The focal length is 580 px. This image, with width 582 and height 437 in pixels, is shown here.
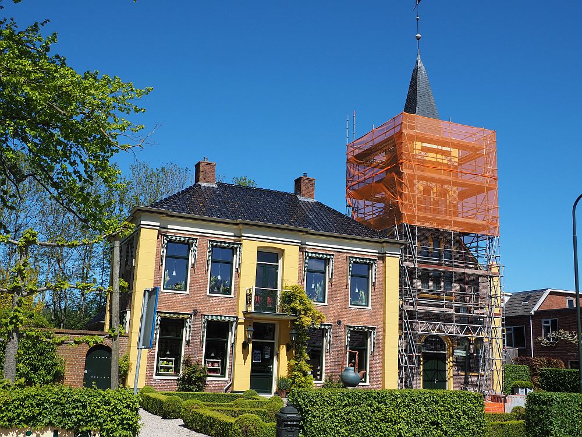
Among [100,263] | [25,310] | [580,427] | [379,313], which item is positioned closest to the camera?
[25,310]

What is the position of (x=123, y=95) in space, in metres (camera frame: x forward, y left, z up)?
(17.72, 5.13, 3.74)

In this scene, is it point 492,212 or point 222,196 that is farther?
point 492,212

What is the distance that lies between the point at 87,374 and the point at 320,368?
33.3 ft

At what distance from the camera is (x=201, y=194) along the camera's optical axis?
27.6 meters

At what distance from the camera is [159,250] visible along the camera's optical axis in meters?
24.8

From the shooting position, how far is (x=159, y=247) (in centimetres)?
2477

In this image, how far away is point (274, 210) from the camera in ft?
93.5

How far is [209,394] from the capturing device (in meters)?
21.0

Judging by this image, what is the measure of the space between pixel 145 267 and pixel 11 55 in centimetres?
1102

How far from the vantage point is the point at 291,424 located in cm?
1219

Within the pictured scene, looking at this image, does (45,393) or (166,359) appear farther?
(166,359)

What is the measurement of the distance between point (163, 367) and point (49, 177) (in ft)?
32.4

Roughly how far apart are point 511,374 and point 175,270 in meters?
22.8

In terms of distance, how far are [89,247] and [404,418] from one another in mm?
31771

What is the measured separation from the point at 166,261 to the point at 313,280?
697 centimetres

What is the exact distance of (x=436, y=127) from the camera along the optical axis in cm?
3541

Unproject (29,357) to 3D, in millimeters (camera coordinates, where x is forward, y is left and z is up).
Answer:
(20062, 9026, -4800)

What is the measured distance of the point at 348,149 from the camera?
38.7 m

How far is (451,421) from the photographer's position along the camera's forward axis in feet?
45.7

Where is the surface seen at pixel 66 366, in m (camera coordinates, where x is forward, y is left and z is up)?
(21.11, 8.18, -5.37)

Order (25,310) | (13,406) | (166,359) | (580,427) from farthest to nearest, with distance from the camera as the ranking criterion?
(166,359), (580,427), (25,310), (13,406)
